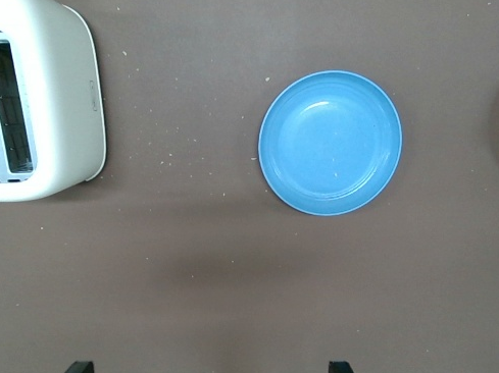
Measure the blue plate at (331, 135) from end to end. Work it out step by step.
Real span: about 19.8 cm
Endpoints: (278, 195), (382, 90)
Apparent span = sqrt((382 - 278)^2 + (195 - 90)^2) = 148 px
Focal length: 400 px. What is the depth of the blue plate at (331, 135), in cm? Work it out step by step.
Distance = focal length * real span / apparent span = 400 * 19.8 / 148 = 53.5 cm
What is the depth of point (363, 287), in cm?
63.1
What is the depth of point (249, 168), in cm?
57.7
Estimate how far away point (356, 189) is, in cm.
57.6
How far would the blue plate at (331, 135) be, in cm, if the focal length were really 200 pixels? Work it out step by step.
Distance = focal length * real span / apparent span = 200 * 19.8 / 148 = 26.8 cm
